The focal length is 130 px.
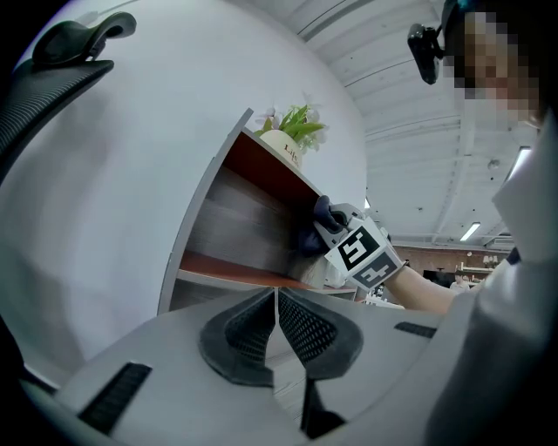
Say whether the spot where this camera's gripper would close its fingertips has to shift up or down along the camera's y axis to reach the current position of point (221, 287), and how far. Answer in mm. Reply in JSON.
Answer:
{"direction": "down", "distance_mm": 30}

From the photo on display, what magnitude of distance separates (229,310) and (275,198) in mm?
329

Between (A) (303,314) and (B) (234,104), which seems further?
(B) (234,104)

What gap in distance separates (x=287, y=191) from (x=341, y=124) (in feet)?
2.69

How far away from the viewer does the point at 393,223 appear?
9.857 feet

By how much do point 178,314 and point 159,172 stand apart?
27.3 cm

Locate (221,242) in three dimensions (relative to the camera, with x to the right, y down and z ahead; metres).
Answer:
(-0.124, 0.044, 0.281)

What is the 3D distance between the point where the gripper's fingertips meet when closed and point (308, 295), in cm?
2.7

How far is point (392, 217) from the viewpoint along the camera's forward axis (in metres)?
2.78

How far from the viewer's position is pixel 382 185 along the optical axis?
2072 millimetres

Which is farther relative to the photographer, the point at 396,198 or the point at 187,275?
the point at 396,198

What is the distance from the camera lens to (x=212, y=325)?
5.2 centimetres

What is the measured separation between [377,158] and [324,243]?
7.425 ft

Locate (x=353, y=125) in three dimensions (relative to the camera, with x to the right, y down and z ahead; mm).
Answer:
(655, -838, 884)

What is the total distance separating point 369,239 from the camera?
0.490 ft

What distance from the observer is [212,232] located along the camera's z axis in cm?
26.8

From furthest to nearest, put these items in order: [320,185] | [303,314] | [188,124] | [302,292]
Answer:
[320,185]
[188,124]
[302,292]
[303,314]

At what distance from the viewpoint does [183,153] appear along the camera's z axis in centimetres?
22.4

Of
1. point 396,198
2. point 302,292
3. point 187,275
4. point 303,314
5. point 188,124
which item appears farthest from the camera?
point 396,198

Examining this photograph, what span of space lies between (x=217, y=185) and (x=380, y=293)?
314.9cm

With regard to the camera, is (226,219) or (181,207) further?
(226,219)

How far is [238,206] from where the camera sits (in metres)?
0.30

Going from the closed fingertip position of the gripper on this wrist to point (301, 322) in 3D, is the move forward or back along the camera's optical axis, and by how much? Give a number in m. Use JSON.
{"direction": "back", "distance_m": 0.035}

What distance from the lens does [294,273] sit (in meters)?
0.38

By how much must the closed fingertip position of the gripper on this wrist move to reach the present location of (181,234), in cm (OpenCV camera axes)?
(-11.4, -4.0, 1.7)

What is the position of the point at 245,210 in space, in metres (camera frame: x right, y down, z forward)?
(-0.078, -0.031, 0.316)

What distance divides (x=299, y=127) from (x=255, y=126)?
0.464ft
